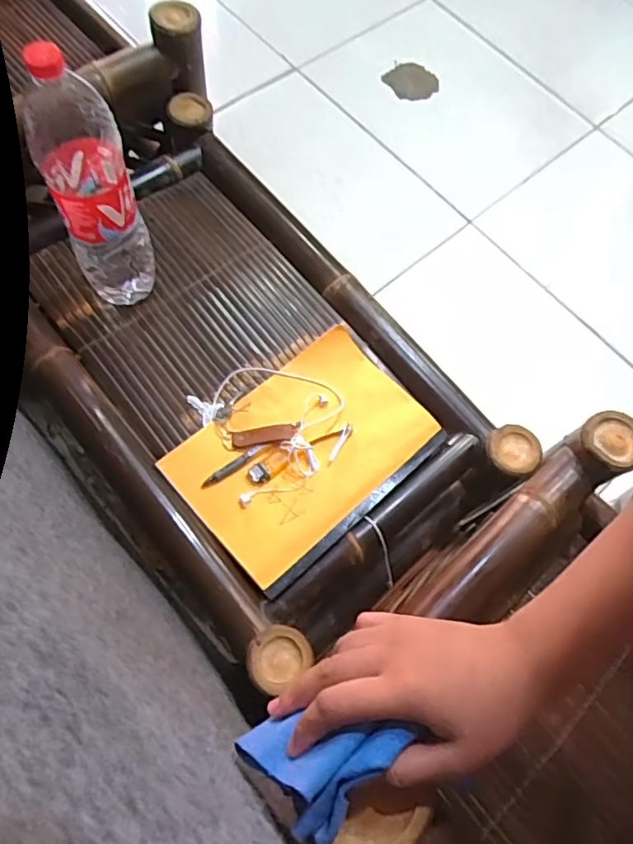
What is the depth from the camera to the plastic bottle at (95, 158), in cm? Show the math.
Edge pixels: (40, 41), (128, 306)
Physical size parallel to the image plane ≈ 30.7 cm
Apparent size = √((128 − 40)² + (306 − 41)²) = 279 px
Focal length ≈ 590 px
Distance = focal length × physical size ÷ apparent size = 590 × 30.7 ÷ 279 = 64.9 cm
